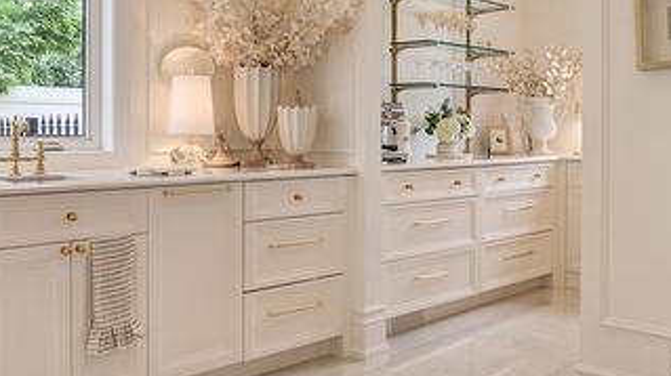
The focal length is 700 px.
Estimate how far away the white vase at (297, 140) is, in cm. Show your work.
Edge pixels: (297, 105), (297, 168)
Physical span ≈ 29.0 cm
Span in the image = 168 − 105 = 63 px
Distance = focal length × physical span ÷ span in the image = 700 × 29.0 ÷ 63 = 322.2 cm
